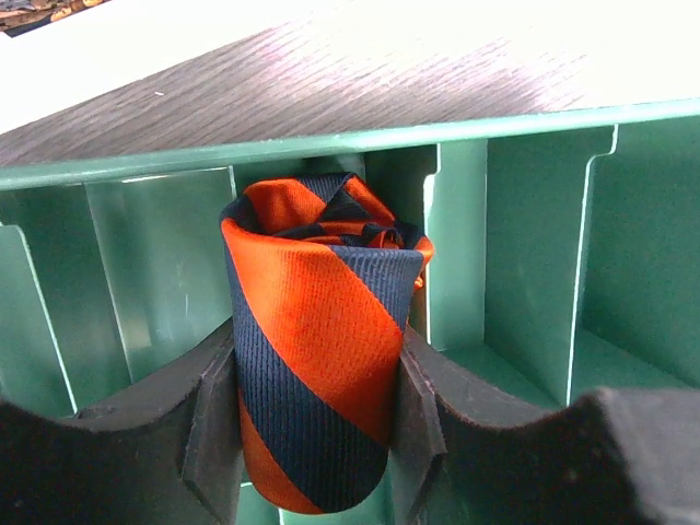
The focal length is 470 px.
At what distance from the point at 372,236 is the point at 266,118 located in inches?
3.73

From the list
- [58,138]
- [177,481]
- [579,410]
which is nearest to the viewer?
[579,410]

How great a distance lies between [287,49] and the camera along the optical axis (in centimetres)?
19.1

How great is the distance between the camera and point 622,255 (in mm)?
234

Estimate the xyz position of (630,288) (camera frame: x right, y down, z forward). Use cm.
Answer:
(13.3, 1.2, 23.2)

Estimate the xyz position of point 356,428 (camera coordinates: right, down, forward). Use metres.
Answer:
(0.001, 0.039, 0.112)

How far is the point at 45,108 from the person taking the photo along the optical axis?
3.55 inches

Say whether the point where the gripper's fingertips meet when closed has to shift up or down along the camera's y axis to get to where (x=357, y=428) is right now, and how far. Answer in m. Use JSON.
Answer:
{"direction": "down", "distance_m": 0.021}

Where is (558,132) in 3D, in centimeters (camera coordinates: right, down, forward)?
(7.7, -4.8, 17.8)

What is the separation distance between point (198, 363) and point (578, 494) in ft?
0.248

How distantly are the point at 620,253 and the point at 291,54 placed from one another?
7.06 inches

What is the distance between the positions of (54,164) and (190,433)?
0.074 metres

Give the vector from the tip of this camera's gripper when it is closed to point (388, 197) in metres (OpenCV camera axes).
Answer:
(0.027, -0.044, 0.038)

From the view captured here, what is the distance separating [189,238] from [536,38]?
179 mm

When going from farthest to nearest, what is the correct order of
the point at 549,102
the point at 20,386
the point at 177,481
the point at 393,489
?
1. the point at 549,102
2. the point at 20,386
3. the point at 393,489
4. the point at 177,481

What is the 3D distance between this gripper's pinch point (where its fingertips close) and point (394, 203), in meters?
0.060

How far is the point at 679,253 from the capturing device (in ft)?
0.672

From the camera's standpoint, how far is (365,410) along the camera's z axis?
0.368 ft

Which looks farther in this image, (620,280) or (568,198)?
(620,280)

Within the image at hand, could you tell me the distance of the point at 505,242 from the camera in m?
0.224

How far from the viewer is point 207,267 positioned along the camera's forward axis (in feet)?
0.681

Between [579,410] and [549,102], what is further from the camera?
[549,102]

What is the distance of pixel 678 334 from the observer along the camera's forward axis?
210 millimetres

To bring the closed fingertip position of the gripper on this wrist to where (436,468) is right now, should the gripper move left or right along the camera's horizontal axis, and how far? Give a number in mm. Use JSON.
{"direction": "right", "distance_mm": 26}

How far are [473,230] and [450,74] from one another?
0.241ft

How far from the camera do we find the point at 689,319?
0.672 ft

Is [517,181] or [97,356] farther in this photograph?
[517,181]
